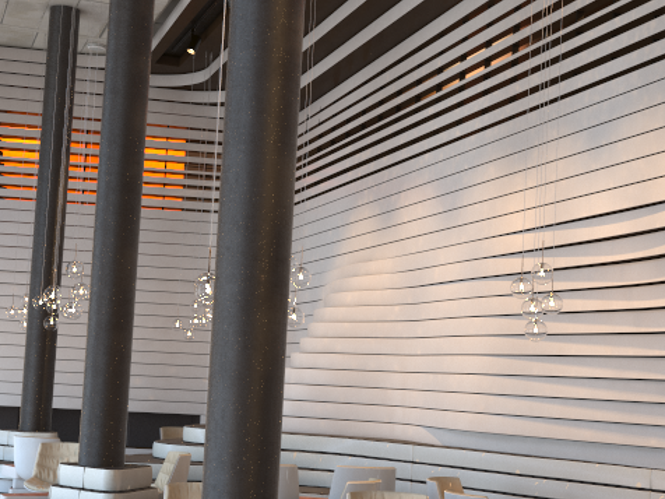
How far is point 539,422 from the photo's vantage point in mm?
10778

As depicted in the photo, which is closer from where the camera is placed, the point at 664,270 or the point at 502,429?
the point at 664,270

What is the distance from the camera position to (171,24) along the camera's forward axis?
52.5 feet

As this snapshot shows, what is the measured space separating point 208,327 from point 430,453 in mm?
7244

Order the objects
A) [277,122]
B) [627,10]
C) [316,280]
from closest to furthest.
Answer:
1. [277,122]
2. [627,10]
3. [316,280]

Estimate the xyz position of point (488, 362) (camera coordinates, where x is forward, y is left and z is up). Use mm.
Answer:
(11329, -1443, -1049)

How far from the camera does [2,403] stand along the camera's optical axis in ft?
59.9

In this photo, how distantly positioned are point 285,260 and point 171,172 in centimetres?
1290

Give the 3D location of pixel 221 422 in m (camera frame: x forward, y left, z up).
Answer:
(5.93, 0.53, -0.83)

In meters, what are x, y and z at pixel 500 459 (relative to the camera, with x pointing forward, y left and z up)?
(11.11, -1.53, -1.91)

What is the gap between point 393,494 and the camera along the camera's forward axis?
8.33 metres

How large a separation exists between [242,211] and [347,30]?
28.9 ft

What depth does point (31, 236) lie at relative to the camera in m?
18.4

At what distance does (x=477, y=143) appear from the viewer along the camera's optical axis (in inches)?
464

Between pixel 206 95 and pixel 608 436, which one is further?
pixel 206 95

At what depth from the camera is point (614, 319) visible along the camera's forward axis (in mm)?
9835

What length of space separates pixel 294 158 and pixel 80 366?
12.8m

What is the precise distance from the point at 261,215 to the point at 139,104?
4.67 metres

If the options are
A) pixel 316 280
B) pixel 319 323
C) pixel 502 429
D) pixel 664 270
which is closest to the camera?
pixel 664 270

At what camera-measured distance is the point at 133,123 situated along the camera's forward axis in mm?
10340

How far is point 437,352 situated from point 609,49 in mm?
3859

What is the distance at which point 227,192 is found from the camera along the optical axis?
6089 mm

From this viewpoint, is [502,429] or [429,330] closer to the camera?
[502,429]
